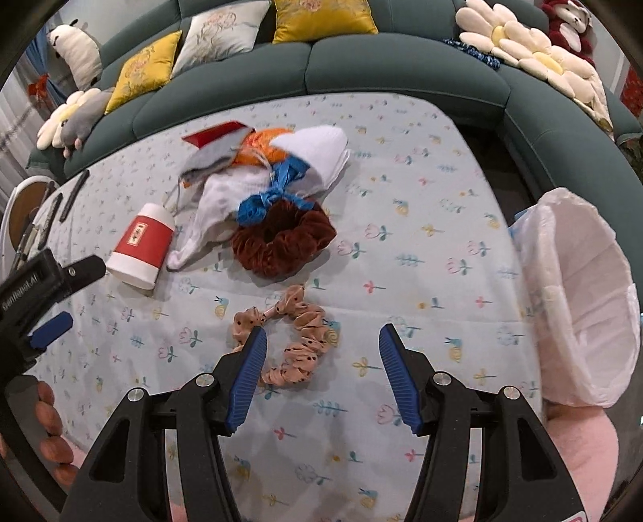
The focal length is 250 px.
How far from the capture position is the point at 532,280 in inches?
6.63

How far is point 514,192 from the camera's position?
0.76 m

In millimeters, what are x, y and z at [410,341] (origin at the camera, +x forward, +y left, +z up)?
(175, -66, -54)

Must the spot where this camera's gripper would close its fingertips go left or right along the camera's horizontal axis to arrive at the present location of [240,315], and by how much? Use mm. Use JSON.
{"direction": "left", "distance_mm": 63}

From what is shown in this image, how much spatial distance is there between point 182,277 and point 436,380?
0.764 ft

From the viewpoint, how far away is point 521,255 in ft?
0.63

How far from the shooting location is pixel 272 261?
194mm

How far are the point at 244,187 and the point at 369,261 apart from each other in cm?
13.5

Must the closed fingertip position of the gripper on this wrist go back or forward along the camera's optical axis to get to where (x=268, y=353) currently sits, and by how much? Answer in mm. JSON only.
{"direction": "forward", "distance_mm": 52}

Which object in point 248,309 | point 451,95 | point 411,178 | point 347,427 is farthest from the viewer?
point 451,95

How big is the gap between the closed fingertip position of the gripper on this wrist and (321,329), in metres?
0.04

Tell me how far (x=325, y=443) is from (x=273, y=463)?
0.04 metres

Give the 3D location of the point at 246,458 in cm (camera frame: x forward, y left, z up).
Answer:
(14.5, 5.9, -14.6)

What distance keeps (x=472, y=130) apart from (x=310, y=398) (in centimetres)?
120.9

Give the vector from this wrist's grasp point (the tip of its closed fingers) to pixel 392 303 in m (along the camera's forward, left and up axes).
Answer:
(0.060, -0.053, 0.011)

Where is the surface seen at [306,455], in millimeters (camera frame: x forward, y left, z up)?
(145, 12, -135)

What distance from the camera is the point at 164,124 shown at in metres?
0.66

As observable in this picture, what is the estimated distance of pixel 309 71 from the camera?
0.58m

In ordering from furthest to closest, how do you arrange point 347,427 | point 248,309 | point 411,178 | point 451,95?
point 451,95, point 411,178, point 248,309, point 347,427

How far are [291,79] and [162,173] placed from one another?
541mm

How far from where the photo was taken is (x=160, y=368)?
0.590ft

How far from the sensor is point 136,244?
202 mm

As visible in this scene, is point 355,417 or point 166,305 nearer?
point 355,417

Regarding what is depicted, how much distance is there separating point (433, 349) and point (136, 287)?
0.981ft

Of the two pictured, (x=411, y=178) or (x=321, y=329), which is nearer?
(x=321, y=329)

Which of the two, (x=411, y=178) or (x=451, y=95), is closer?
(x=411, y=178)

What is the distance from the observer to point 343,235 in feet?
0.72
